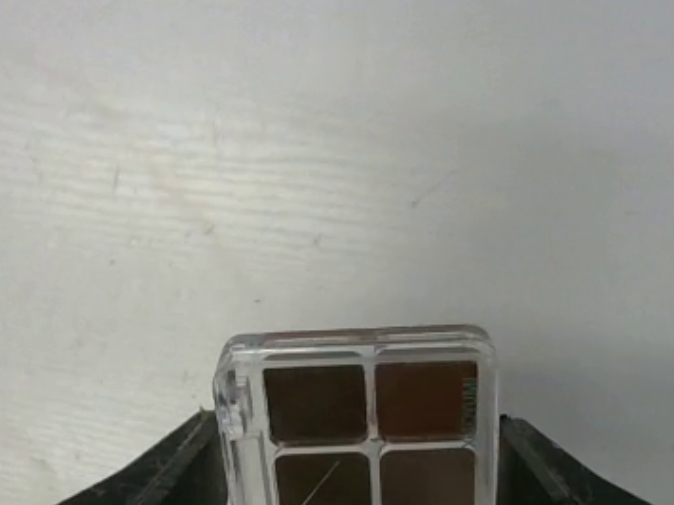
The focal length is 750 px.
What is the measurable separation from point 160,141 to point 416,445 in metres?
0.156

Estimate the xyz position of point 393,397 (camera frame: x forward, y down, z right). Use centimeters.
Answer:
(14.2, 2.8, 1.1)

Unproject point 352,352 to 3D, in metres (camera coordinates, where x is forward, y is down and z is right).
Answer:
(0.138, 0.019, 0.003)

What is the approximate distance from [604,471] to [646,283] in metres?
0.068

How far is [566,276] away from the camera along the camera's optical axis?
0.845 feet

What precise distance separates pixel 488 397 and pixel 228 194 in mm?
141

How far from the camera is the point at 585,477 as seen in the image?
0.335ft

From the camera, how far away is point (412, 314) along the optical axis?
0.845 feet

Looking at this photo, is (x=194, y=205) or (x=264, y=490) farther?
(x=194, y=205)

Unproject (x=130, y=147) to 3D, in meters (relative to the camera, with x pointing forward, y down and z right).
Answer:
(0.260, -0.035, -0.070)

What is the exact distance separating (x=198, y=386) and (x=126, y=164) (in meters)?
0.079

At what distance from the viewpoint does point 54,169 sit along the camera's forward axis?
260mm

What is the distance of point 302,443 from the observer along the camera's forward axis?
0.474 feet

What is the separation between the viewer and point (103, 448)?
10.06 inches

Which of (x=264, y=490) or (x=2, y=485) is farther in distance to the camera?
(x=2, y=485)

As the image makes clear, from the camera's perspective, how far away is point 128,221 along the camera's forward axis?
259mm

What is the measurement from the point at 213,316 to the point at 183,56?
8.8cm

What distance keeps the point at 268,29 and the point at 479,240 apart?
0.101 m

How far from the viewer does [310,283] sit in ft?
0.846

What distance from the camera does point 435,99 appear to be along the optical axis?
260mm
